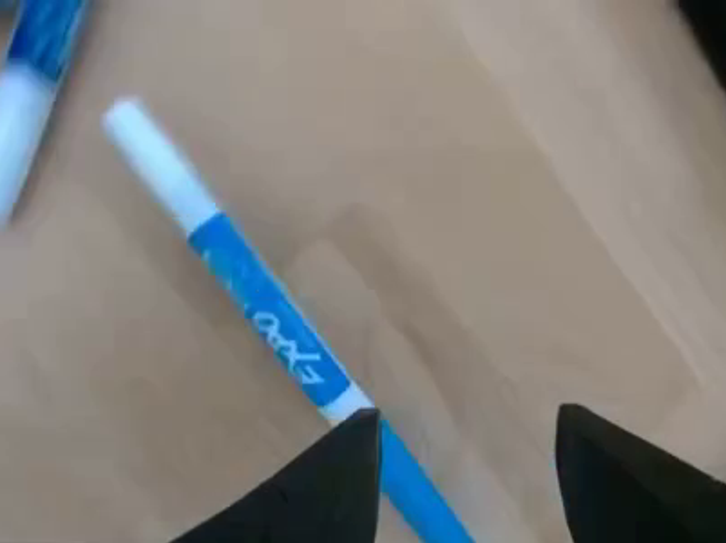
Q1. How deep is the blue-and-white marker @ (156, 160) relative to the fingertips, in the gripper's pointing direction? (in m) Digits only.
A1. 0.03

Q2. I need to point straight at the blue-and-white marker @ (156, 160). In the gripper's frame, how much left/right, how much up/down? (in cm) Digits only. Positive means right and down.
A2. [-6, -5]

